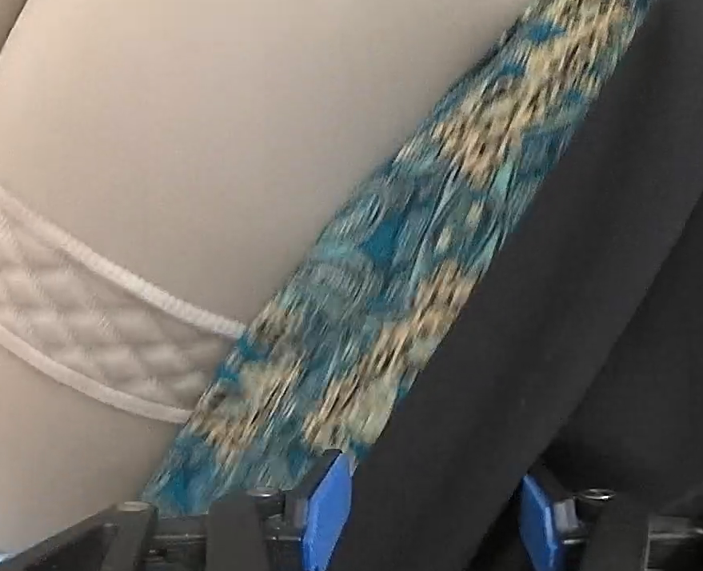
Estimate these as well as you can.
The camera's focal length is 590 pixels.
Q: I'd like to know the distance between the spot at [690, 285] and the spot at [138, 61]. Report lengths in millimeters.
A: 279 mm
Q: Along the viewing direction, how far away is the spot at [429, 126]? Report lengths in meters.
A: 0.288 m
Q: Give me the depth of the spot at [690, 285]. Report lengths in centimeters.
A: 11.8 cm
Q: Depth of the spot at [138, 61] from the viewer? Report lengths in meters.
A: 0.286 m
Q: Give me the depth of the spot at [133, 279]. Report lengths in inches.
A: 12.9 in
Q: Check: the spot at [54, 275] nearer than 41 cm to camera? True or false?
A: true
